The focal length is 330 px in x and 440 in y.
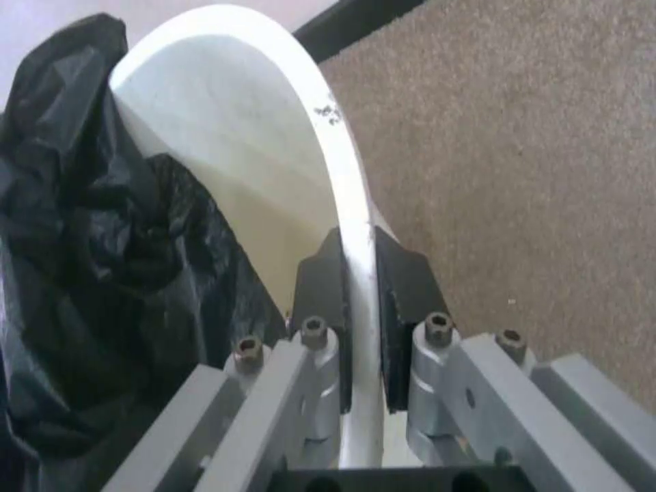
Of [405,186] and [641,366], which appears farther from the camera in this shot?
[405,186]

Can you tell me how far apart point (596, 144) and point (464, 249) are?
0.138 meters

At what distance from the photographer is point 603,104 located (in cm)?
31.3

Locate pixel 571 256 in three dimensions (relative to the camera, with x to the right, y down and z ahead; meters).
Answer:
(0.220, 0.007, 0.300)

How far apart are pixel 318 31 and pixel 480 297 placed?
32.2cm

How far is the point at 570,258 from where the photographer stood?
0.300 m

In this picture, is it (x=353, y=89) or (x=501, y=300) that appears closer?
(x=501, y=300)

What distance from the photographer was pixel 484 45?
0.375 meters

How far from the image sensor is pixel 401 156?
1.289 ft

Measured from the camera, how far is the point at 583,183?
1.007 ft

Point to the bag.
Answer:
[102,225]

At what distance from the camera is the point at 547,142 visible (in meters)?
0.328

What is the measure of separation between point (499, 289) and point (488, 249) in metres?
0.031

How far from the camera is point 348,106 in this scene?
1.446 ft

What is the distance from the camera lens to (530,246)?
316mm

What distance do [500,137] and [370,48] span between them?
0.626 ft

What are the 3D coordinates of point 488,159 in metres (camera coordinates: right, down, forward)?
(0.167, -0.068, 0.349)
